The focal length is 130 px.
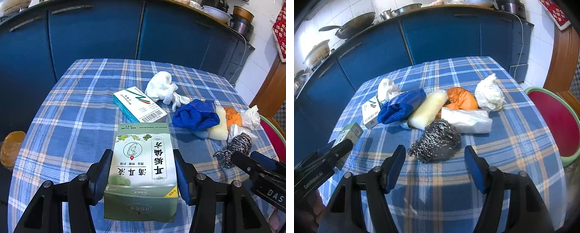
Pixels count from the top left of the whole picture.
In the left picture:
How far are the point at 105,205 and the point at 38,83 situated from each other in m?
0.588

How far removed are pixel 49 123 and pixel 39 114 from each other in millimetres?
42

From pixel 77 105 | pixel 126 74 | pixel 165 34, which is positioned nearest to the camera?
pixel 77 105

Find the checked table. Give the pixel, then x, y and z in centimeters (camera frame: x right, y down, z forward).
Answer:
[74,109], at (-12.4, -1.2, 20.6)

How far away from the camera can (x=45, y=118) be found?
18.3 centimetres

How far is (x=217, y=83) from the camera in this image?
372mm

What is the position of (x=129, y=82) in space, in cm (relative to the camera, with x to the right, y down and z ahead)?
(-3.1, -7.9, 28.7)

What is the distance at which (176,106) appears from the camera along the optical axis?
24.1 cm

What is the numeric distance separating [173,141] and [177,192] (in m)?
0.116

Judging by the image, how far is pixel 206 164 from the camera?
0.547ft

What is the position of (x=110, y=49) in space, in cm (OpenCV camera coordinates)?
(-13.7, -28.3, 47.4)

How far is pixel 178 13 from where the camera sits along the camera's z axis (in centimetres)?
43.9

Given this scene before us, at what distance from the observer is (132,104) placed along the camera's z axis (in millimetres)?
207

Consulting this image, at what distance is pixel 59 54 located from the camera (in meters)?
0.385

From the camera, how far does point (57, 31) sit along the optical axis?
1.028 feet

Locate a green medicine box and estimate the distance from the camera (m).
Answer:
(143, 170), 0.096 m

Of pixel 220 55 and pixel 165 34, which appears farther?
pixel 220 55

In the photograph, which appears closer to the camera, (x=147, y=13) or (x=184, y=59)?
(x=147, y=13)

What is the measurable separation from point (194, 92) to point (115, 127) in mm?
216
